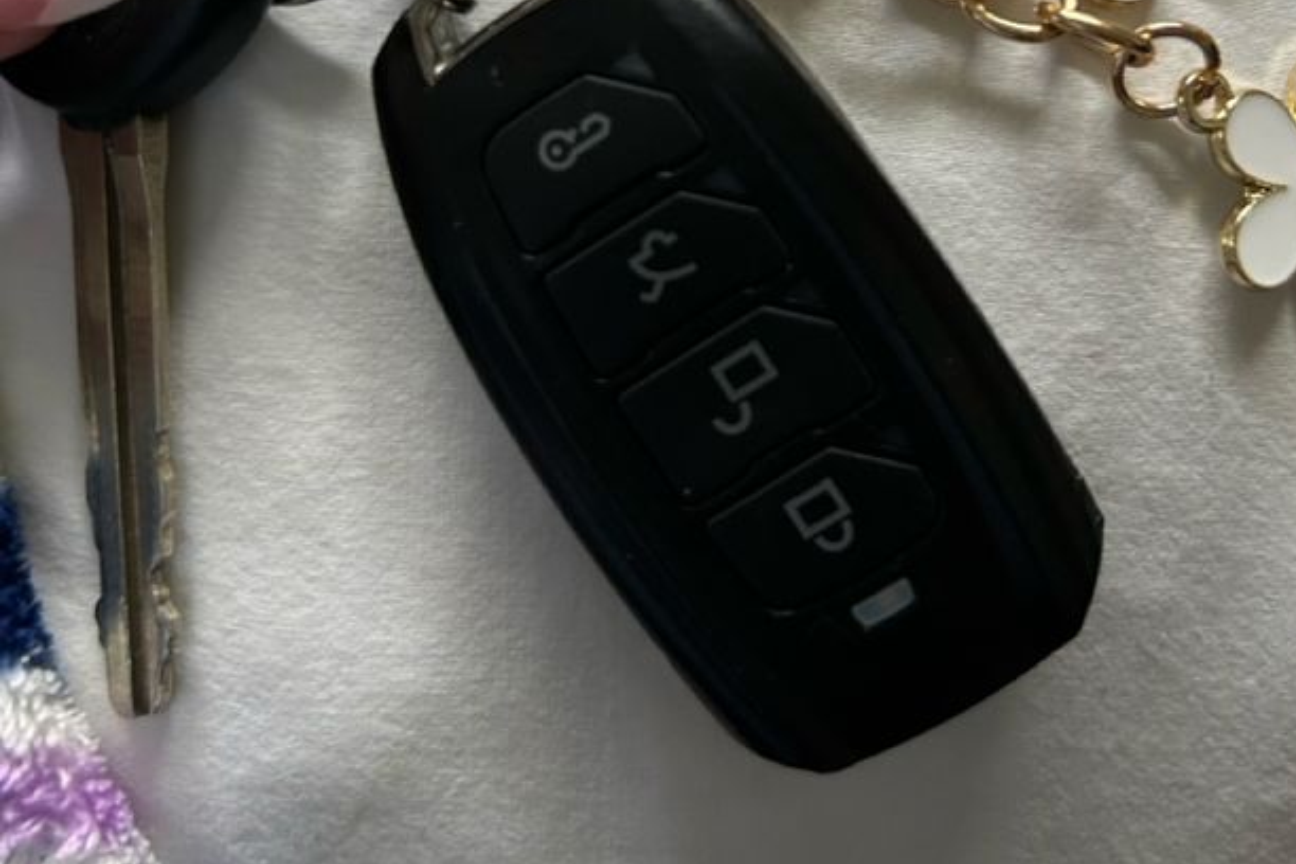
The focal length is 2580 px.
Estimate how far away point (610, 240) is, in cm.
20.8
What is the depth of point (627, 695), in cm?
21.9
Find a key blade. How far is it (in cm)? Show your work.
Location: (126, 397)
Opposite edges: (113, 130), (142, 714)
Size in pixels = sqrt((142 - 113)**2 + (714 - 130)**2) = 585 px
Real size ~ 5.0 cm
Depth = focal length * real size / size in pixels = 2580 * 5.0 / 585 = 22.1 cm
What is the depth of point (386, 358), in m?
0.22
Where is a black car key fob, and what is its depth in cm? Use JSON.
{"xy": [731, 346], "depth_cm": 20.7}
